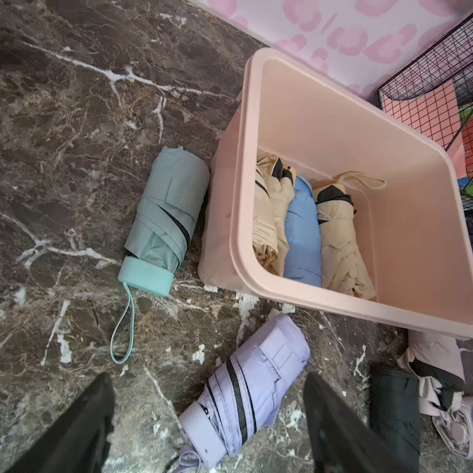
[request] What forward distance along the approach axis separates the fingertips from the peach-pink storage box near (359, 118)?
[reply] 25.1 cm ahead.
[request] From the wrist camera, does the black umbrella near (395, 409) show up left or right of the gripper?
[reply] Right, judging by the image.
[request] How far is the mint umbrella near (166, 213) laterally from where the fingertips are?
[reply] 4.5 cm left.
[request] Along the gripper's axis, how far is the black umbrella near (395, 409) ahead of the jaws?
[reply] Roughly 14.6 cm.
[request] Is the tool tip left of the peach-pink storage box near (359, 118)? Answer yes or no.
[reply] Yes.
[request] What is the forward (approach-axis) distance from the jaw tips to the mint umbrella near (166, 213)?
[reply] 19.9 cm from the fingertips.
